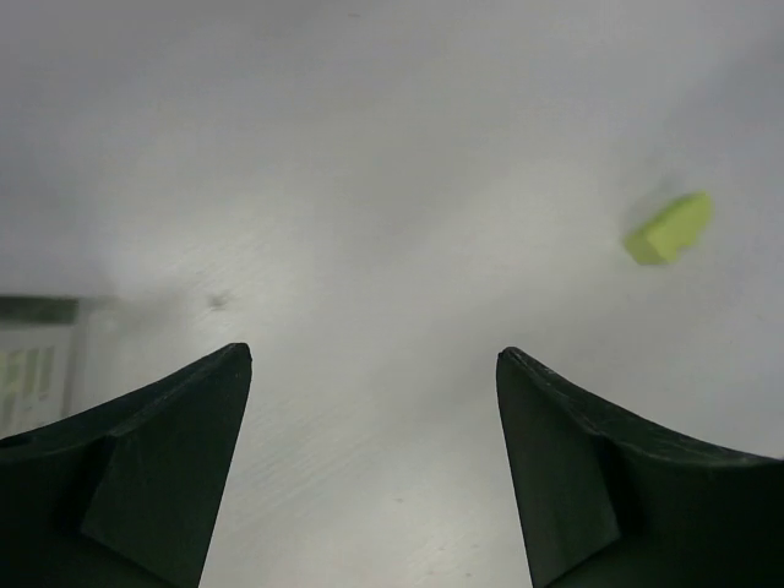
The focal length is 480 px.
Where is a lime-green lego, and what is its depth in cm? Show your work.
Location: (657, 244)
Edges: (659, 211), (686, 247)
Apparent size = √((686 - 659)² + (247 - 211)²) = 45 px
Real size ≈ 2.8 cm
Distance = focal length × real size / apparent size = 480 × 2.8 / 45 = 29.9 cm
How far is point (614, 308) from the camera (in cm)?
32.0
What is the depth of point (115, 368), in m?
0.315
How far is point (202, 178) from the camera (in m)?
0.316
